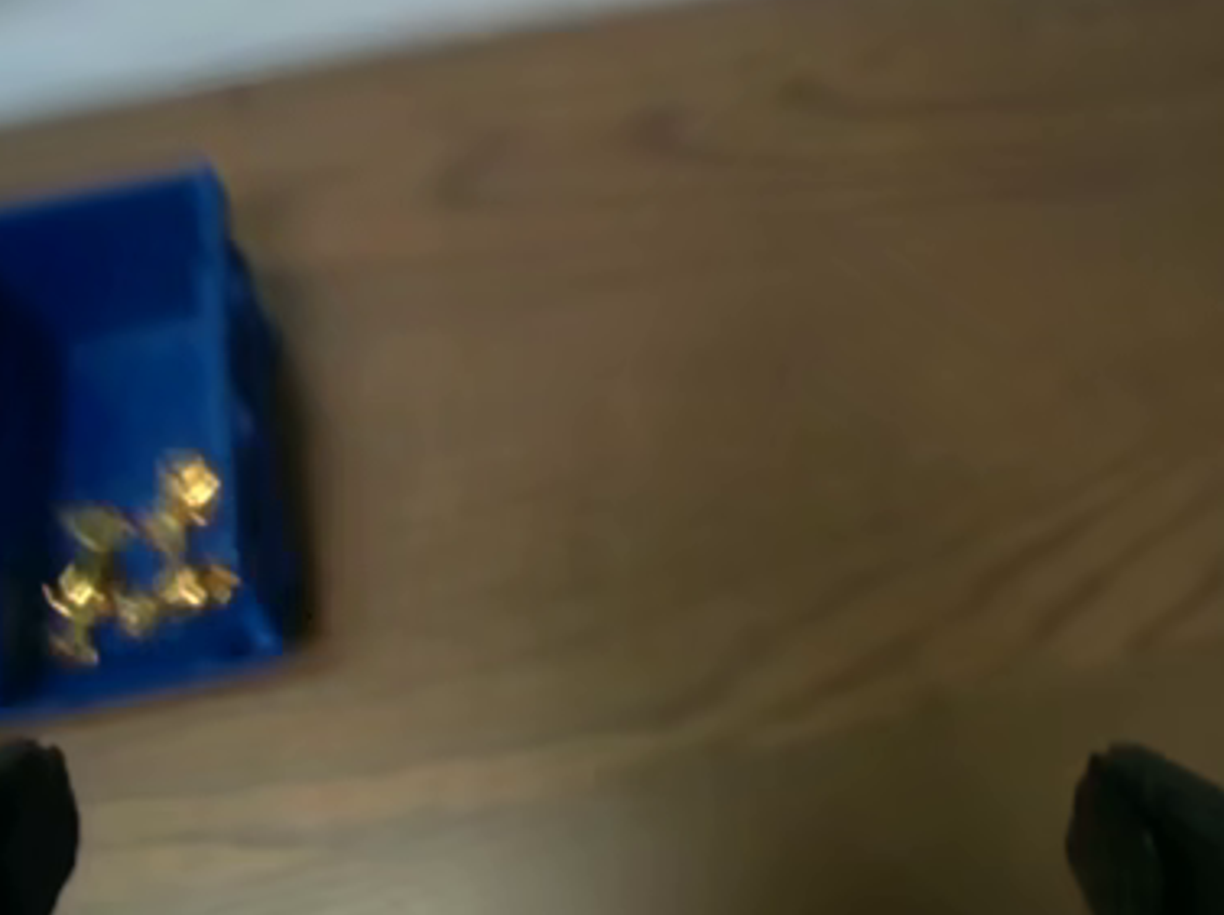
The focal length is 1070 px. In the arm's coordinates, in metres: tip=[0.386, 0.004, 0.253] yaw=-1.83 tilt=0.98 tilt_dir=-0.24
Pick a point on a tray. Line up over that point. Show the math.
Tray: pixel (79, 348)
Where the gripper would land: (613, 905)
Offset right in the image ≈ -0.216 m
Offset up in the image ≈ 0.199 m
Image right, in the arm's axes = (cos(yaw), sin(yaw)) = (cos(-1.83), sin(-1.83)) = (-0.256, -0.967)
Image up, in the arm's axes = (-sin(yaw), cos(yaw)) = (0.967, -0.256)
Move = offset right * image right + offset up * image up = -0.216 * (-0.256, -0.967) + 0.199 * (0.967, -0.256) = (0.248, 0.158) m
Goal = tip + move = (0.386, 0.004) + (0.248, 0.158) = (0.634, 0.162) m
Distance to move = sqrt(0.248^2 + 0.158^2) = 0.294 m
Lined up before the move (within 0.02 m)? 0.294 >= 0.02, so no
